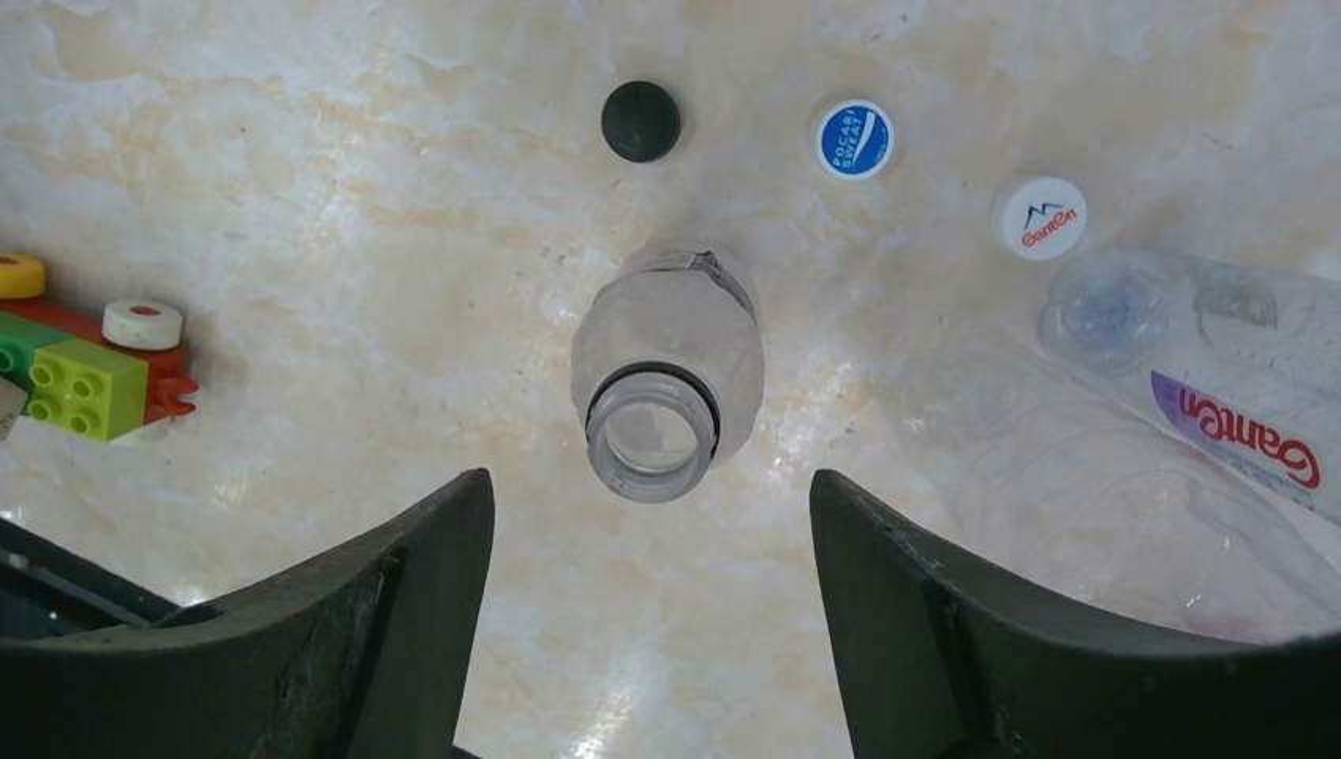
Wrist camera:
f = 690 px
**To reach the bottle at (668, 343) in this image, which way should the black cap at (639, 114) go vertically?**
Down

**Which horizontal direction in the frame leads the bottle to the white cap at (1041, 212)?**
Right

**For grasp planning: is the width of the black cap at (639, 114) more than 0.6 in? True or false?**
True

**Which direction, right or left, gets the black cap at (639, 114) over to the blue cap at (854, 135)?**
Right

**Does the blue cap at (854, 135) measure under 0.6 in across? True or false?**
False

**Does the white cap at (1041, 212) come in wider than 2.6 in? True or false?**
False

**Where is the bottle vertically in the frame compared to the white cap at (1041, 212), up or down?**
Down

